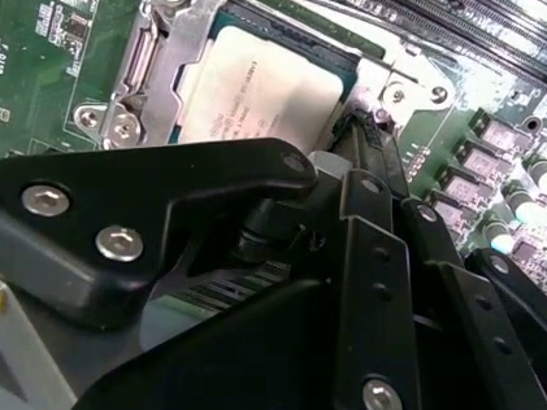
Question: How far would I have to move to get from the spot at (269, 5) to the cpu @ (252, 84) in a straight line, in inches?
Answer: Approx. 0.9 in.

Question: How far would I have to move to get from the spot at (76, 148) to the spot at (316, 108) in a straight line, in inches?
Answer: Approx. 3.2 in.

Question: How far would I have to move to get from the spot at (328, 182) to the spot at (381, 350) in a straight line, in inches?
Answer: Approx. 2.3 in.

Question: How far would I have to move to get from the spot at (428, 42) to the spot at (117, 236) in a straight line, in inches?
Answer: Approx. 4.2 in.

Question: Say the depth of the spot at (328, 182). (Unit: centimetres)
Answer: Approx. 12.4 cm.

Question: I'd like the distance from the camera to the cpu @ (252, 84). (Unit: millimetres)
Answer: Approx. 150 mm.

